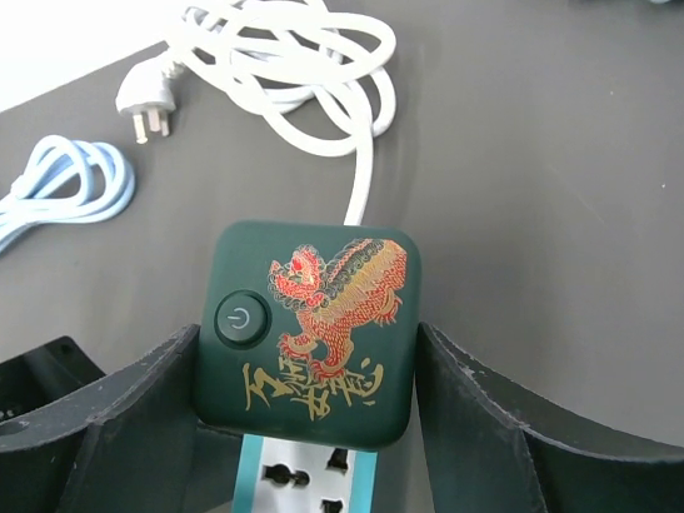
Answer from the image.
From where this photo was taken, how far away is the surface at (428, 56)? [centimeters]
24.3 centimeters
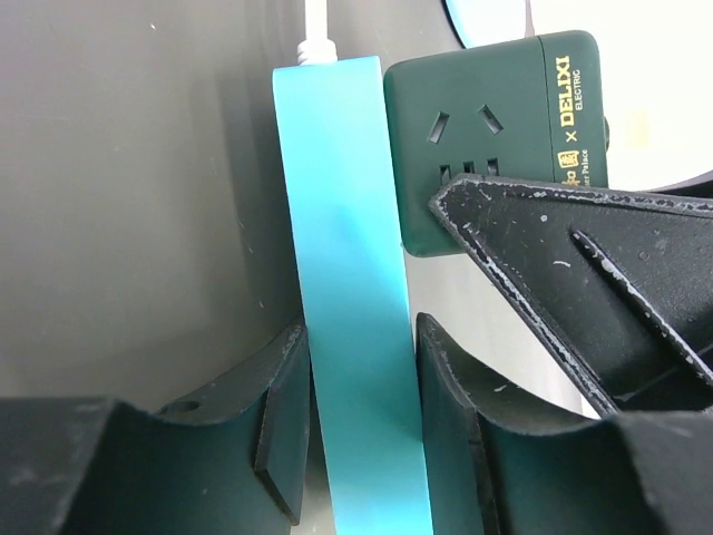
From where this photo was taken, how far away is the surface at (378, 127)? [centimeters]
11.7 centimeters
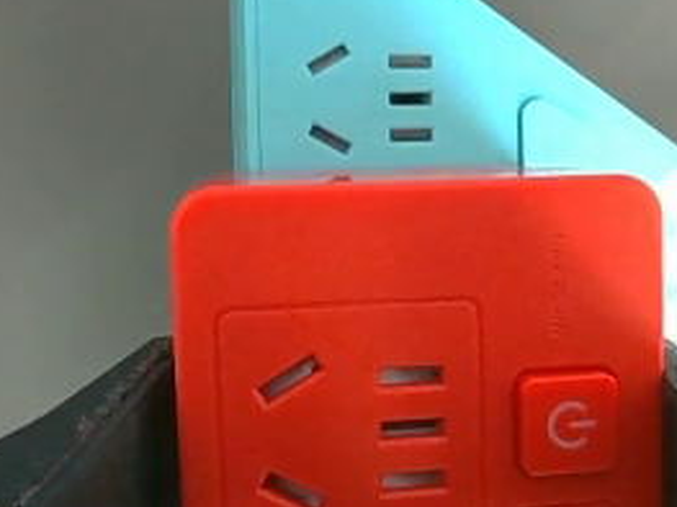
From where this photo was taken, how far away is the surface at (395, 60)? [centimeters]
16.4 centimeters
